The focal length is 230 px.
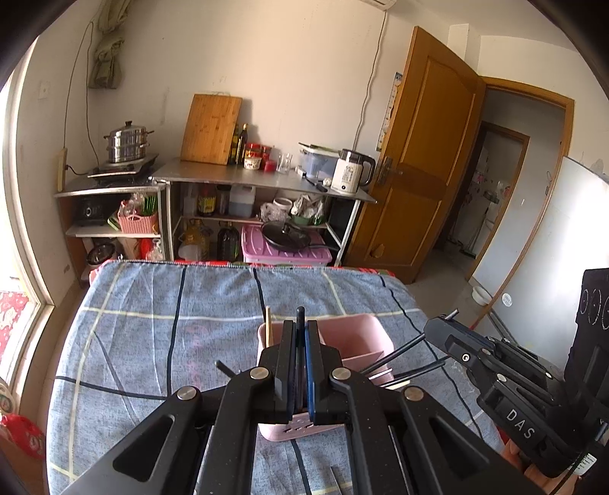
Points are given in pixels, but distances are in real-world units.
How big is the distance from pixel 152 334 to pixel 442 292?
7.904 feet

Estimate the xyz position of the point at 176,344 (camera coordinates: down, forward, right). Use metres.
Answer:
(0.124, 0.321, -0.199)

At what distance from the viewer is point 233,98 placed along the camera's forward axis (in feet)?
3.539

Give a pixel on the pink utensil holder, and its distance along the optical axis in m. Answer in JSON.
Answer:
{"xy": [358, 339], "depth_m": 0.289}

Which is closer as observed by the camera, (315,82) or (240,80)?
(240,80)

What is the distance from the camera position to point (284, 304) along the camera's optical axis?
0.462 metres

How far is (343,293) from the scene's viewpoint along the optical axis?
1.738 ft

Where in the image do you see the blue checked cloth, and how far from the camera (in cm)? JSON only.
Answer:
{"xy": [152, 343], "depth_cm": 30.8}

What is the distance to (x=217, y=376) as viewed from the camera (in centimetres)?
30.0

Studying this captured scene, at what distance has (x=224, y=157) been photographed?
49.05 inches

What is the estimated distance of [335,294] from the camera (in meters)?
0.519

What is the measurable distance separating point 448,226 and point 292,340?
3458 millimetres

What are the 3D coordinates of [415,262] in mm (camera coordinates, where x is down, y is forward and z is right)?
(-32, 1830, 967)

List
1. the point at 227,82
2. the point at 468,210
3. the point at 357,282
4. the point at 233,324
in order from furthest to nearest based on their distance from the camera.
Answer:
the point at 468,210 → the point at 227,82 → the point at 357,282 → the point at 233,324

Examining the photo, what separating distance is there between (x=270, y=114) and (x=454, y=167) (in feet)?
4.407

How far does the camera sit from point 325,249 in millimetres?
1463

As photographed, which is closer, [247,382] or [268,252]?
[247,382]

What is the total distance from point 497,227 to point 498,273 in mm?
537

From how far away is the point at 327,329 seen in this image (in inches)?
10.63
